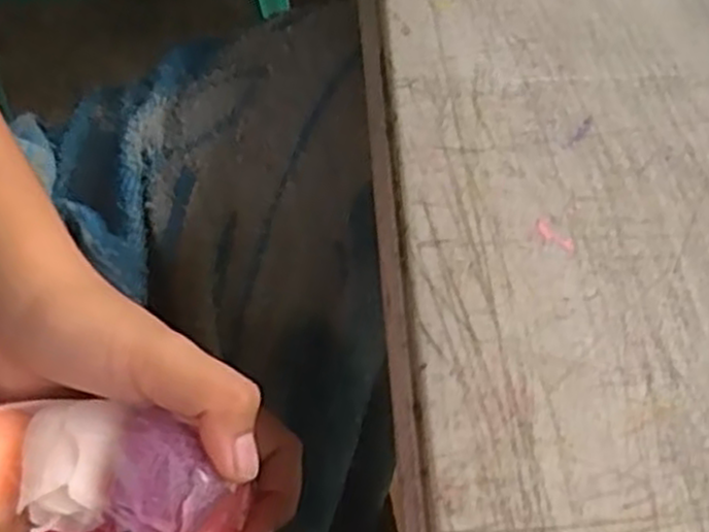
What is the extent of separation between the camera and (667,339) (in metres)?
0.241

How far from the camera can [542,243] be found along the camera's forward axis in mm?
257

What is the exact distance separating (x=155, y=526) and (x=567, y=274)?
0.154 metres

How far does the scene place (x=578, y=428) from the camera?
228 millimetres

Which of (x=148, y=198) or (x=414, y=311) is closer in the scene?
(x=414, y=311)

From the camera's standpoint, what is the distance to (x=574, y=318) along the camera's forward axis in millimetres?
244

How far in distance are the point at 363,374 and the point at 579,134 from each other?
0.653ft

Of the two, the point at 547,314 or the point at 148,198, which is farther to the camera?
the point at 148,198

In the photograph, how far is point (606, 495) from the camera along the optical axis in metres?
0.220

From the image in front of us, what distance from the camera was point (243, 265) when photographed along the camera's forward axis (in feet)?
1.267

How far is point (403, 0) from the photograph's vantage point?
0.307m

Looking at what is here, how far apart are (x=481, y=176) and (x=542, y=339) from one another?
0.062m

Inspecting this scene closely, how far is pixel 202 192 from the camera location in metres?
0.371

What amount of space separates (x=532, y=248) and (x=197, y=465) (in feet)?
0.425

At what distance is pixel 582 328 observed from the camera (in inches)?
9.55

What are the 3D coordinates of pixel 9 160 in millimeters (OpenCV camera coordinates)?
(-133, -41, 308)

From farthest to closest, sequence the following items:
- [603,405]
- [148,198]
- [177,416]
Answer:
[148,198] > [177,416] > [603,405]

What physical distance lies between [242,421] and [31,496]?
0.073 meters

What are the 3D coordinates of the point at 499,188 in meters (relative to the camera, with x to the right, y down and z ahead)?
(0.050, -0.027, 0.267)

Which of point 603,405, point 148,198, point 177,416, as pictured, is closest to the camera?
point 603,405

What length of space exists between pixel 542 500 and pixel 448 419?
3.4cm

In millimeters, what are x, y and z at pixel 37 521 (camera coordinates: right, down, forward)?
(-104, 83, 270)
